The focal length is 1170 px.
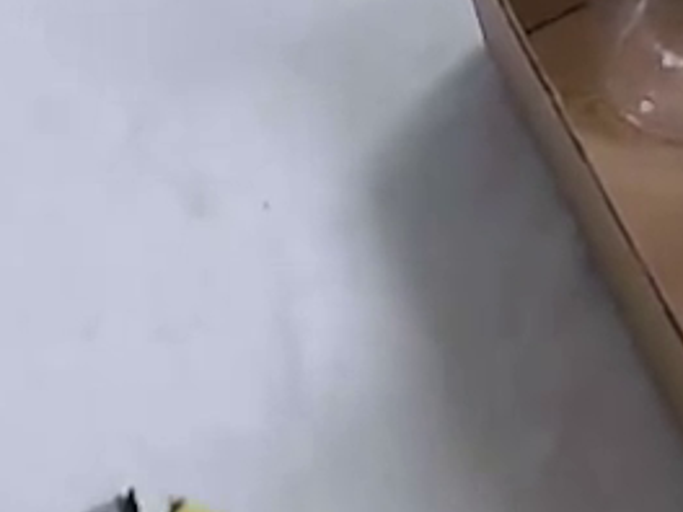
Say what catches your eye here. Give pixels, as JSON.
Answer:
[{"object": "box wall", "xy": [645, 283]}]

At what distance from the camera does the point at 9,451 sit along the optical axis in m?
0.219

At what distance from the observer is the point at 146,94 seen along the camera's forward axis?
254mm

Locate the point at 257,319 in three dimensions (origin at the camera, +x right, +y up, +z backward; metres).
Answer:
(-0.016, -0.012, -0.222)

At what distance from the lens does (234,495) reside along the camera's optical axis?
0.205 m

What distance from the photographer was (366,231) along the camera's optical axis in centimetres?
22.6

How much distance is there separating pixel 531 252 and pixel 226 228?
0.194 feet

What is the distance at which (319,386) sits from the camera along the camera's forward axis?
21.3 cm

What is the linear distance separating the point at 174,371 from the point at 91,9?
0.312ft

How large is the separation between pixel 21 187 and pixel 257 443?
8.2 cm

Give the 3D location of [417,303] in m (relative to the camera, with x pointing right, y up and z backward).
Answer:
(0.014, -0.009, -0.217)

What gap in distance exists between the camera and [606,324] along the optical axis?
207 mm

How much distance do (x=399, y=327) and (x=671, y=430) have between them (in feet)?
0.161

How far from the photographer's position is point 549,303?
211mm

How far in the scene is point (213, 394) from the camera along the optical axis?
8.51 inches
